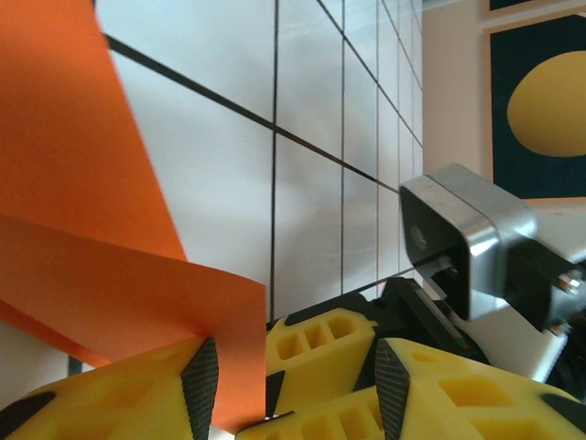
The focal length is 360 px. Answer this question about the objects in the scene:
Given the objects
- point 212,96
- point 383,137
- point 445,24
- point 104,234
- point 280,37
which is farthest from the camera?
point 445,24

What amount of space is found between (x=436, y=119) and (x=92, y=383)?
728mm

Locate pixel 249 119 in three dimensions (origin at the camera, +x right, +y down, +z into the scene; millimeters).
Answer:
(-19, -47, 167)

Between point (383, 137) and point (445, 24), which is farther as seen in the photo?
point (445, 24)

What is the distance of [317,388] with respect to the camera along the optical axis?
14.3 cm

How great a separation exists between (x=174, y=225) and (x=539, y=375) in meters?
0.146

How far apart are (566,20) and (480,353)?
2.383ft

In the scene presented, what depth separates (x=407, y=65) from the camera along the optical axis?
51.5 cm

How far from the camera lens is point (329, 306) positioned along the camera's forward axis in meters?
0.161

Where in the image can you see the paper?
(110, 284)

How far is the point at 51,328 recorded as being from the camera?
87 mm

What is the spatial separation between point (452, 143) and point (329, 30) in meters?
0.503

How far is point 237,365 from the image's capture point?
9.9cm

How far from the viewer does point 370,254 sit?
33.9 centimetres

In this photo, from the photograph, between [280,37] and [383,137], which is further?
[383,137]

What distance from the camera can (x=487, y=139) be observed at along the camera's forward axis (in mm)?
652

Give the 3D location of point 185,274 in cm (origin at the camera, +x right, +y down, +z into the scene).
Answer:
(-2.2, 1.1, 7.5)

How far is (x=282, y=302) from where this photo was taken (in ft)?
0.630
